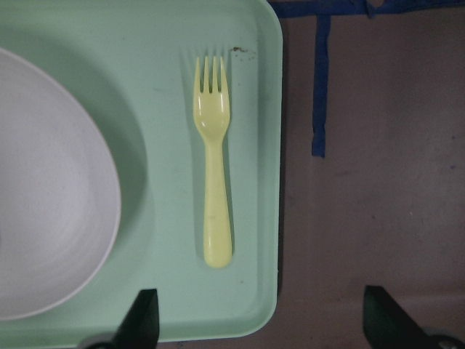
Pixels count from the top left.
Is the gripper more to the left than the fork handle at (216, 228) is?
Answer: Nope
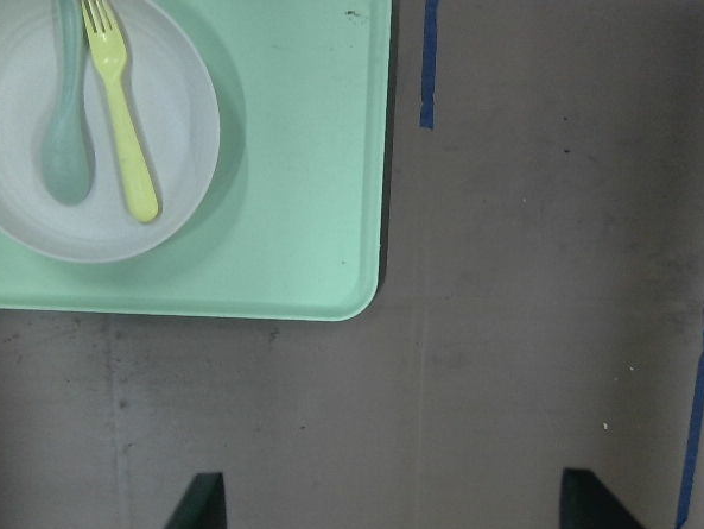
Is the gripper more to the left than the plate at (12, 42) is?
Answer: Nope
